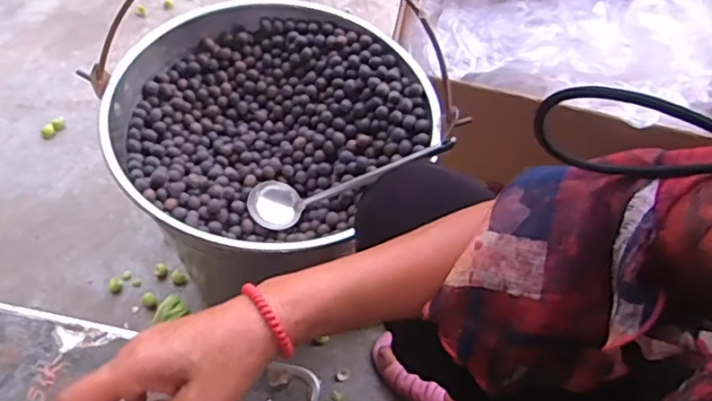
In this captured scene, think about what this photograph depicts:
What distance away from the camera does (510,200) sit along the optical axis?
370mm

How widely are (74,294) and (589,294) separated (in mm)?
649

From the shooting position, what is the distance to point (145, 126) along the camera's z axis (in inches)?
23.56

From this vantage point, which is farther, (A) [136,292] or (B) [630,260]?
(A) [136,292]

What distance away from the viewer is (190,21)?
0.637m

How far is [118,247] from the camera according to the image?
2.547ft

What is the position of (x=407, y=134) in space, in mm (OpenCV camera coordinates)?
(51, -68, 590)

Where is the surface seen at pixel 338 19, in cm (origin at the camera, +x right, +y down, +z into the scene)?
(-2.1, -20.7, 65.6)

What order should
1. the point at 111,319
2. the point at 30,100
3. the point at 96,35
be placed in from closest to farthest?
the point at 111,319
the point at 30,100
the point at 96,35

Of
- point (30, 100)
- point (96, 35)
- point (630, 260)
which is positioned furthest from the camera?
point (96, 35)

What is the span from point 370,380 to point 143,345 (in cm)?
47.2

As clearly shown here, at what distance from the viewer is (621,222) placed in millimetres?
328

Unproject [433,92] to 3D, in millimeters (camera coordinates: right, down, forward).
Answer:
(79, -112, 604)

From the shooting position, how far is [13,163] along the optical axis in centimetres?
83.6

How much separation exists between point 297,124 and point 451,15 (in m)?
0.359

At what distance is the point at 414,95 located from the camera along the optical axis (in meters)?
0.608

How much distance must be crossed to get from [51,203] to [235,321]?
622 millimetres

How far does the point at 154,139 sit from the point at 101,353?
24.3 centimetres

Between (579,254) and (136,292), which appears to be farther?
(136,292)

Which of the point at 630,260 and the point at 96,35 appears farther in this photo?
the point at 96,35

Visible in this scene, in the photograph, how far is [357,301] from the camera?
1.093ft

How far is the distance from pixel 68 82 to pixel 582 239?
893 millimetres

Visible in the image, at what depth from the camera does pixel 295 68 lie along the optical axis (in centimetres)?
65.9
